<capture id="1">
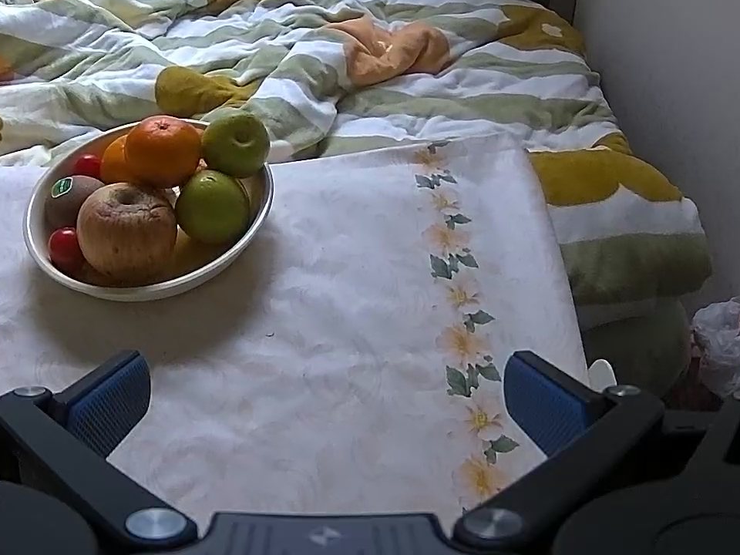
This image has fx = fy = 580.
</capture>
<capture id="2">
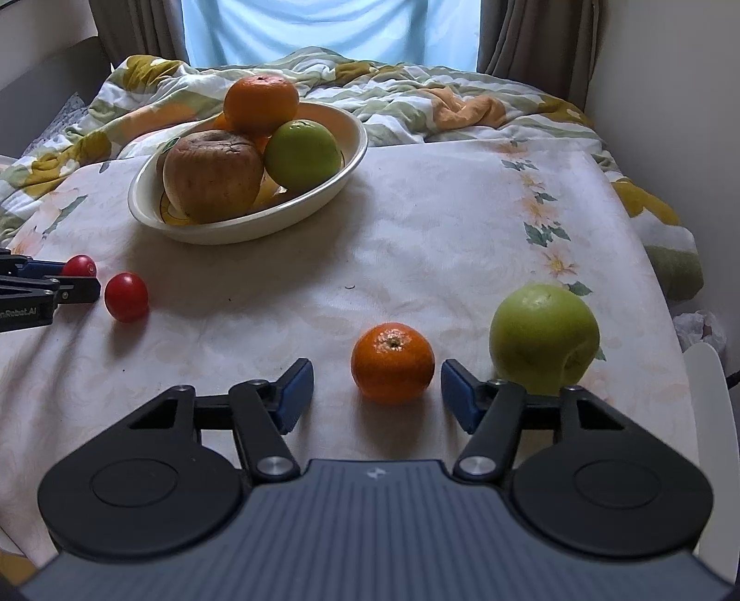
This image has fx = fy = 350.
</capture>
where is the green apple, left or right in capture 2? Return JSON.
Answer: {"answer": "right"}
